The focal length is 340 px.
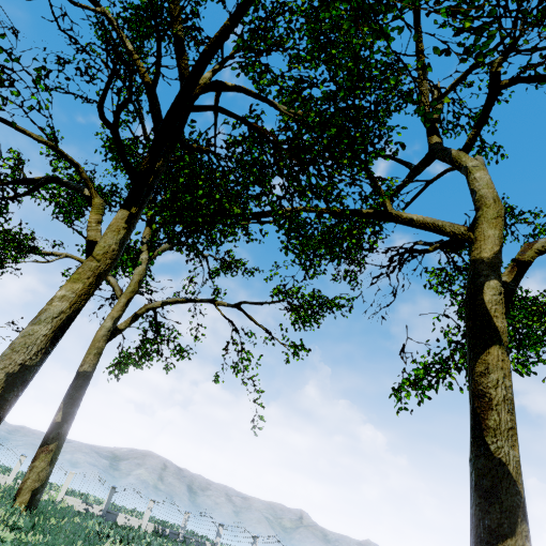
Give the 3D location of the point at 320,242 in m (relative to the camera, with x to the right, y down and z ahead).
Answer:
(1.71, -1.20, 12.85)

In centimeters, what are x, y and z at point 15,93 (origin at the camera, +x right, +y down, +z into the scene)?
(-589, -412, 723)

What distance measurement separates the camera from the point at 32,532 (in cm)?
1220

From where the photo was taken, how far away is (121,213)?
27.4 feet

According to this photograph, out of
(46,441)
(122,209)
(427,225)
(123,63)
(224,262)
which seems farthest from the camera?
(224,262)

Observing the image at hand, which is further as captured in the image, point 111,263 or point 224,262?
point 224,262

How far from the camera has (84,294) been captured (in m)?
6.85

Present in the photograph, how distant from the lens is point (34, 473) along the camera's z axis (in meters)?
16.4

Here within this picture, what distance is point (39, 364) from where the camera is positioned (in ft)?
19.3

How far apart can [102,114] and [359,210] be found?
9.26 m

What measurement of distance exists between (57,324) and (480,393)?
26.5 feet

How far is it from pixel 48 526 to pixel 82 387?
272 inches

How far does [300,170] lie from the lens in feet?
33.5

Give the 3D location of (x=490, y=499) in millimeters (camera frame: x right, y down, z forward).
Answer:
(3471, 3609, 5959)

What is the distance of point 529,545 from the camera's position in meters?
5.64

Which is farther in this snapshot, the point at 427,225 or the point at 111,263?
the point at 427,225

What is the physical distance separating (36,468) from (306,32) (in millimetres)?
21720

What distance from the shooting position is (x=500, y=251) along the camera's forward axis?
28.4 feet

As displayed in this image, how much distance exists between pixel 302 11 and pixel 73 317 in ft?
37.1

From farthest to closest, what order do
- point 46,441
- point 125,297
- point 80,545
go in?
point 125,297 > point 46,441 > point 80,545

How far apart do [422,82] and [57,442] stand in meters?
24.0

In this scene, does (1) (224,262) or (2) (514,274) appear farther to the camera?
(1) (224,262)

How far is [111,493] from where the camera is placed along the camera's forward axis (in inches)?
967
